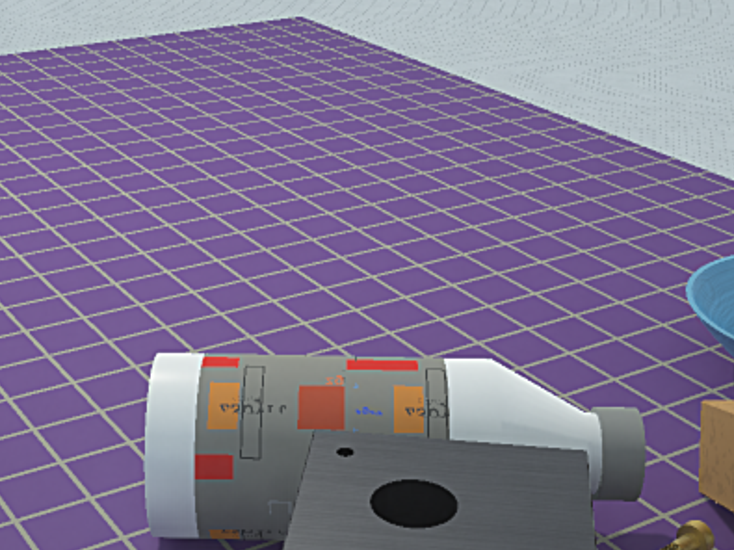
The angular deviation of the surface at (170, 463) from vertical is 20°.
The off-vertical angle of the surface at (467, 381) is 78°.
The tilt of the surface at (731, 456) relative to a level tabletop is 90°.
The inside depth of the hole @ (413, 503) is 1 cm.
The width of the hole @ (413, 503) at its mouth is 2 cm.
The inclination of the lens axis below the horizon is 24°.
